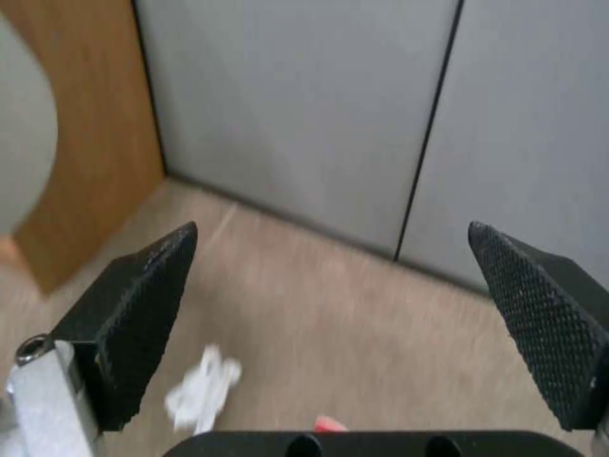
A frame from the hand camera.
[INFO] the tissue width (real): 6.2 centimetres
